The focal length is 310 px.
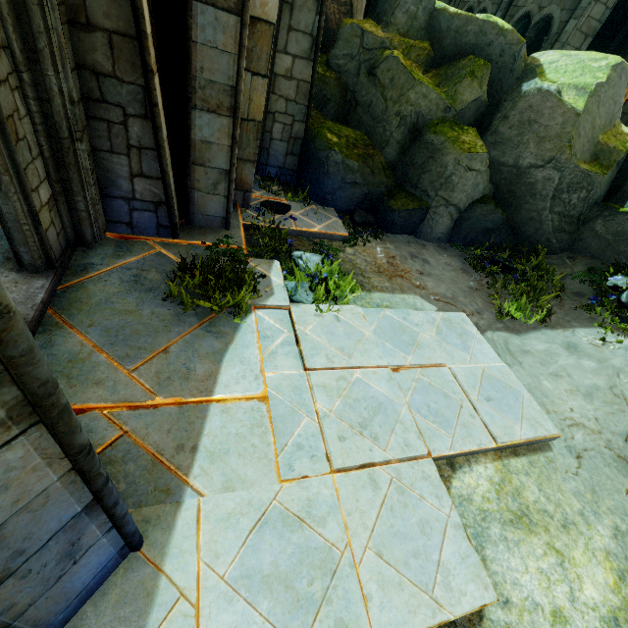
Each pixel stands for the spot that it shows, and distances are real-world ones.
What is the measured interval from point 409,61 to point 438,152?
2.35 meters

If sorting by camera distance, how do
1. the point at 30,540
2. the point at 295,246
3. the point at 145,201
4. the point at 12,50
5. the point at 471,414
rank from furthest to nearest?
the point at 295,246 → the point at 145,201 → the point at 471,414 → the point at 12,50 → the point at 30,540

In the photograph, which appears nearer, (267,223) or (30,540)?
(30,540)

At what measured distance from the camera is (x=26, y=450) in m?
1.12

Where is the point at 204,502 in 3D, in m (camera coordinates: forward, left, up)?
(2.49, 0.87, -1.50)

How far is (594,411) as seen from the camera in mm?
4715

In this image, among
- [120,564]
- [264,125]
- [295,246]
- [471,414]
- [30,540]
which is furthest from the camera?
[264,125]

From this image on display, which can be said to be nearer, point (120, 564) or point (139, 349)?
point (120, 564)

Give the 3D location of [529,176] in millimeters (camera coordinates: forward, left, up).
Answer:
(6797, -4662, 2984)

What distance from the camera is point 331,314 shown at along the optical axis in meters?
4.53

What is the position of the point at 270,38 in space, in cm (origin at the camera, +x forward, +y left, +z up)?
(453, 63, 397)

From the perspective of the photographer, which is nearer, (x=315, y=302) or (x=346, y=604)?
(x=346, y=604)

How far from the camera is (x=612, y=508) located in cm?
372

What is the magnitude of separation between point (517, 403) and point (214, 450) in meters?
3.99

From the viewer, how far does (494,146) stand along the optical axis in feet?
23.9

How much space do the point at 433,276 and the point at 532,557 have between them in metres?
4.80

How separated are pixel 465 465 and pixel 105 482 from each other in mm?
3577

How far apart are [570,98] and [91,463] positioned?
977 cm

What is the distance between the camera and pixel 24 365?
0.95 m

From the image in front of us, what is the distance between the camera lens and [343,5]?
26.0 feet

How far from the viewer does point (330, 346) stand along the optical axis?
4066 mm

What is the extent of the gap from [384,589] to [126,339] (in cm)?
329

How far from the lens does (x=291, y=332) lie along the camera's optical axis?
163 inches
